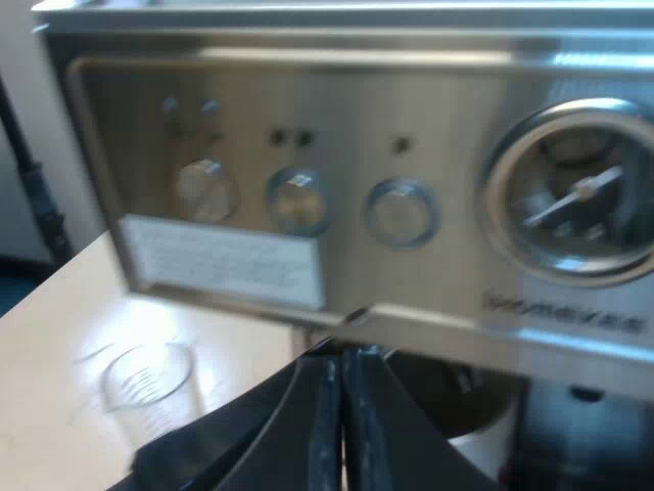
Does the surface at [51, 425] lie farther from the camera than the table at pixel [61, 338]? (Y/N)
N
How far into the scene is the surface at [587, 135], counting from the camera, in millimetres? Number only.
137
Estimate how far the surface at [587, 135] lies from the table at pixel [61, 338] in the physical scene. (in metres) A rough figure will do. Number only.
0.53
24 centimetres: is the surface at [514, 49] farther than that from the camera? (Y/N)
N
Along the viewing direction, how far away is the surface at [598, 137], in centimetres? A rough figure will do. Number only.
14
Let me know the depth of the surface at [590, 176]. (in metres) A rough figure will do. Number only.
0.14
